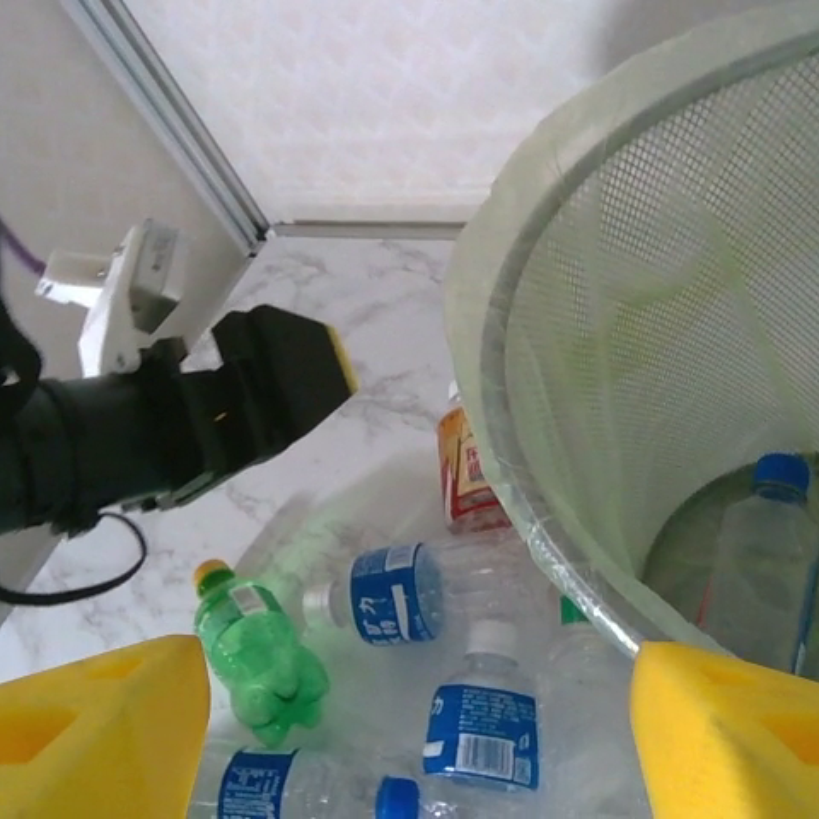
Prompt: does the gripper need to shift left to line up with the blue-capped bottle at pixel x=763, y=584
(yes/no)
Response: no

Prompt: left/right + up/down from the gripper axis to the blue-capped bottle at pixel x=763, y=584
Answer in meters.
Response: You'd move 0.194 m to the right and 0.173 m down.

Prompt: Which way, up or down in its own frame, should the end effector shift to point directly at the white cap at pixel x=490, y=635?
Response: In the gripper's own frame, pointing straight at the white cap at pixel x=490, y=635 requires the gripper to move down.

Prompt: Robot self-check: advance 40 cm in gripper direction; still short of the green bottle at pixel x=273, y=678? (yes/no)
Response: no

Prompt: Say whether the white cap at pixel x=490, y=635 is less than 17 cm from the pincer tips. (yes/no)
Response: no

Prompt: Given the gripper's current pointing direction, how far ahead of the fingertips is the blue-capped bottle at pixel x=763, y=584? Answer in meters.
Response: 0.237 m from the fingertips.

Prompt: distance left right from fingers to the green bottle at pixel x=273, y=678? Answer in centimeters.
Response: Around 9.5 cm to the left.

